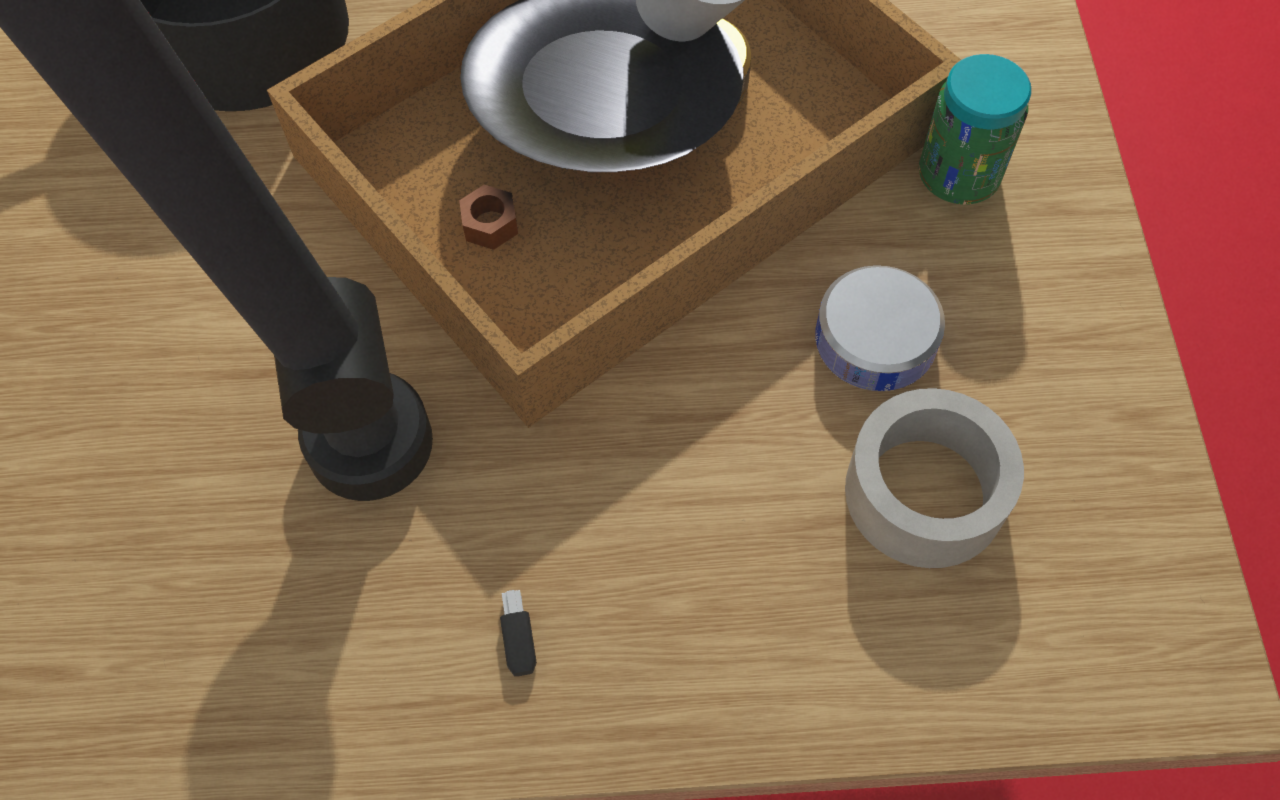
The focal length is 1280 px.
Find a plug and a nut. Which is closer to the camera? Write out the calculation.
Plug: at (517, 635), depth: about 79.1 cm
Nut: at (485, 204), depth: about 94.2 cm
Compare the depths: 79.1 < 94.2
Answer: plug
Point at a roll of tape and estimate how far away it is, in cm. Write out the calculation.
Pixel: (953, 432)
Opposite edges: (896, 559), (970, 397)
Size in pixels = sqrt((970 - 896)^2 + (559 - 397)^2) = 178 px
Real size: about 11.4 cm
Depth = focal length * real size / size in pixels = 1280 * 11.4 / 178 = 82.0 cm
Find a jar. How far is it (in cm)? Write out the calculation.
Pixel: (975, 128)
Opposite edges: (950, 201), (999, 56)
Size in pixels = sqrt((999 - 950)^2 + (201 - 56)^2) = 153 px
Real size: about 10.9 cm
Depth = focal length * real size / size in pixels = 1280 * 10.9 / 153 = 91.2 cm
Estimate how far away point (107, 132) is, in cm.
52.7
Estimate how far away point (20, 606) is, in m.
0.817
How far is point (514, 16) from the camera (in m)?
0.973
